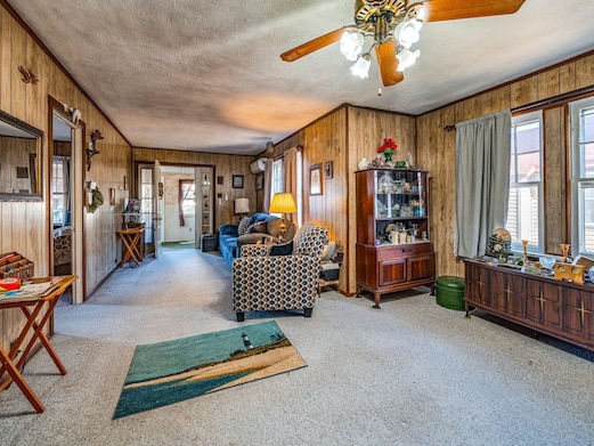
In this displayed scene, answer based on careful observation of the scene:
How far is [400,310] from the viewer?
3.27 meters

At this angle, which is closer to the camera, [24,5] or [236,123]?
[24,5]

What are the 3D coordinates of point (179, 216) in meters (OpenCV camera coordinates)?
(-4.01, -0.23, 9.16)

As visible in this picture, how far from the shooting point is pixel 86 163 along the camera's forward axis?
3349mm

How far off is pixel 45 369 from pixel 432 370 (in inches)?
113

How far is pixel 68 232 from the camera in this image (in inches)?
163

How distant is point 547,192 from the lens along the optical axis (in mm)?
2940

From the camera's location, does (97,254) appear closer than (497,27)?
No

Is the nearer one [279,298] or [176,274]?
[279,298]

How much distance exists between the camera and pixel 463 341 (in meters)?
2.54

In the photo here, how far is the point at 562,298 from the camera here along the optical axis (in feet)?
7.78

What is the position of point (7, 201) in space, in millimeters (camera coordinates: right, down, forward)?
(-1996, -149, 1798)

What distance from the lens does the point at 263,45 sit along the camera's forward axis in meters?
2.32

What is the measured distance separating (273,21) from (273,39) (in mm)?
232

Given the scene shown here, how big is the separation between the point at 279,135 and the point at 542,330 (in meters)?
4.65

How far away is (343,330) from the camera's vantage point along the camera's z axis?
8.94ft

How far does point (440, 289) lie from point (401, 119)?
2.46 m

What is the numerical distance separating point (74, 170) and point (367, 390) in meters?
3.81

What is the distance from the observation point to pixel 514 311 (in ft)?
8.83

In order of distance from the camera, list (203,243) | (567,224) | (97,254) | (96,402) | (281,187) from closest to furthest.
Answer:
(96,402) < (567,224) < (97,254) < (281,187) < (203,243)

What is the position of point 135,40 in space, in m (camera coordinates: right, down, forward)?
(-1.34, -1.51, 2.21)

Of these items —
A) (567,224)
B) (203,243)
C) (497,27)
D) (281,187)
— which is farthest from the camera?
(203,243)

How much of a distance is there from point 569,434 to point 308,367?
1.46 m
